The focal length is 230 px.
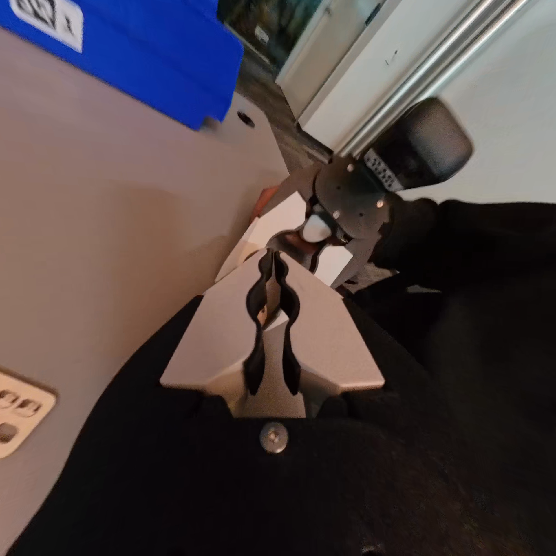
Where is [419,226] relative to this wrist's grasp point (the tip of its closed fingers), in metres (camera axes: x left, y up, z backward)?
(-0.198, 0.058, -0.174)

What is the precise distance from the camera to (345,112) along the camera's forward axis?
2691mm

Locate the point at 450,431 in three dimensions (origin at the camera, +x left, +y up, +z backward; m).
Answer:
(-0.041, -0.036, -0.055)

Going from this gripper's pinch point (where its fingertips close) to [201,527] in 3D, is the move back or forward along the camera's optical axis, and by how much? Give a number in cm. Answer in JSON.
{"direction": "back", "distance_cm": 11.4}

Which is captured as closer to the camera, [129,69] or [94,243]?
[94,243]

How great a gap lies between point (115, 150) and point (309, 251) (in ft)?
0.649

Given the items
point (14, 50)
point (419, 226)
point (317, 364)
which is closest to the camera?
point (317, 364)

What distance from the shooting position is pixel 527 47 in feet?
6.019

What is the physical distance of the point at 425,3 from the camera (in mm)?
1993

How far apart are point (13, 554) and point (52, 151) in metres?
0.218

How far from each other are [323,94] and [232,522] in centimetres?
330.5

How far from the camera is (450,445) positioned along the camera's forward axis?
52mm

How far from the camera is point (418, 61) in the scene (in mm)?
2324

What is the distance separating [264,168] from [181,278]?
0.788 ft

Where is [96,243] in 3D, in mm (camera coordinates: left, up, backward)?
(121, 23, -155)

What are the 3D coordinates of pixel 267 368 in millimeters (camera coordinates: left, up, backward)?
(8, -74, -191)

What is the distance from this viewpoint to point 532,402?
0.177 m

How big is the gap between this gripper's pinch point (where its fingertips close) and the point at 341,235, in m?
0.078

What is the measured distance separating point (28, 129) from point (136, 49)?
0.120m

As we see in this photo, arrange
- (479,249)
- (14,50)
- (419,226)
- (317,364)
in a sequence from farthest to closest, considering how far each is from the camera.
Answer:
(419,226) > (479,249) > (14,50) > (317,364)

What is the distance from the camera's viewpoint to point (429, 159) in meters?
0.126

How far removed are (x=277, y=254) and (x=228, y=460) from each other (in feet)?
0.320

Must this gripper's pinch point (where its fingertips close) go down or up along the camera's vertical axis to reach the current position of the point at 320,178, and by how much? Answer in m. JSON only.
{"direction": "up", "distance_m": 0.069}

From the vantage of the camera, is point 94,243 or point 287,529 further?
point 94,243

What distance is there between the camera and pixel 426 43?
222.0cm

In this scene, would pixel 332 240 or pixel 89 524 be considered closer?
pixel 89 524

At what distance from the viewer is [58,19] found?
185mm
